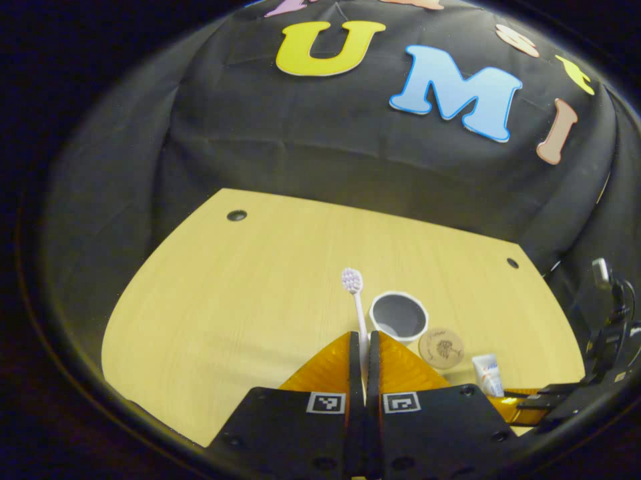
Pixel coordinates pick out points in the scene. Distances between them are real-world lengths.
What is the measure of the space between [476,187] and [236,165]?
32.39 inches

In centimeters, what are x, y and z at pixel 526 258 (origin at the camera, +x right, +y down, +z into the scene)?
(71.8, 7.4, 47.7)

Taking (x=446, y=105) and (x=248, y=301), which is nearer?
(x=248, y=301)

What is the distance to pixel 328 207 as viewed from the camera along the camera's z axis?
0.62m

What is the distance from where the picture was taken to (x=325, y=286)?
0.39 metres

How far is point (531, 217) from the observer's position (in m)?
0.47

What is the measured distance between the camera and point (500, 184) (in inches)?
18.55

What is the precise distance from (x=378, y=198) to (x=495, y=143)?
0.45 m

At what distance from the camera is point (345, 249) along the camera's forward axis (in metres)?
0.48

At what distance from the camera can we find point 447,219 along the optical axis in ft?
1.97

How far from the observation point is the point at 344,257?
45.6cm

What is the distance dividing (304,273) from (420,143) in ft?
1.69

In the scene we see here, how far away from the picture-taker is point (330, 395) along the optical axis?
0.07 m

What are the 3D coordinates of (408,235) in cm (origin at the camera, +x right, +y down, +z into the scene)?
(23.7, -1.4, 53.6)

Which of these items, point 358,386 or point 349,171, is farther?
point 349,171

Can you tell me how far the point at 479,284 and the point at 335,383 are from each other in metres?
0.49

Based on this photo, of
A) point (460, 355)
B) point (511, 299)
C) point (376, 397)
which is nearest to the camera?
point (376, 397)

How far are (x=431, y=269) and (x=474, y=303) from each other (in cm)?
14.1

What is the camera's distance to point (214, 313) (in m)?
0.32

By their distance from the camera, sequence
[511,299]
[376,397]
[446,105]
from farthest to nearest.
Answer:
[446,105] → [511,299] → [376,397]

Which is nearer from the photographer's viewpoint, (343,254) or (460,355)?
(460,355)

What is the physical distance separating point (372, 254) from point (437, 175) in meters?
0.35

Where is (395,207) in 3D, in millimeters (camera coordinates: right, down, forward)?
(235, -121, 631)
